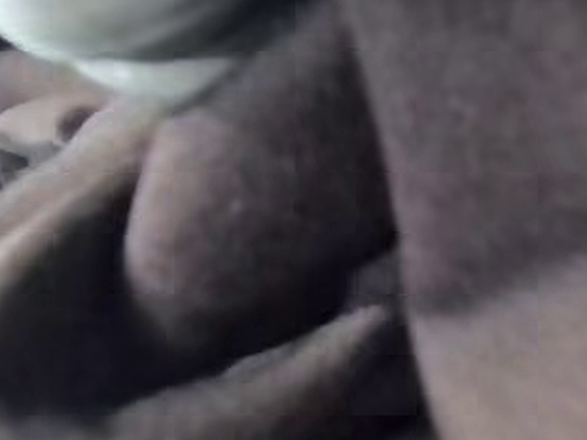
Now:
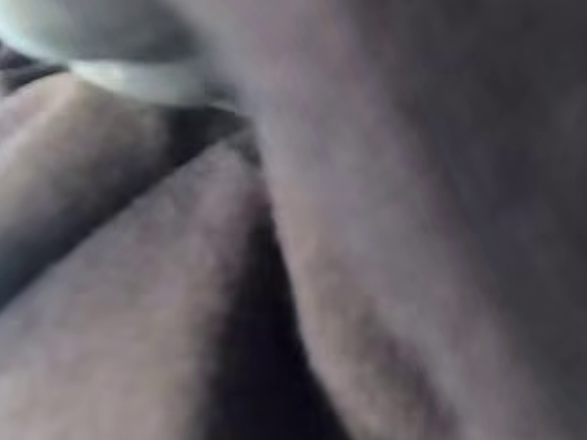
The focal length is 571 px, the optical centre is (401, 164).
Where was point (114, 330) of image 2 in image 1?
out of view
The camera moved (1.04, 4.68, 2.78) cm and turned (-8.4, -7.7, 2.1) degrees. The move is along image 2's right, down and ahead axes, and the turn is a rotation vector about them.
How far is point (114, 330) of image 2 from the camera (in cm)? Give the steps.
Same point in image 1: out of view, so can't triangulate
Depth ≈ 5.8 cm
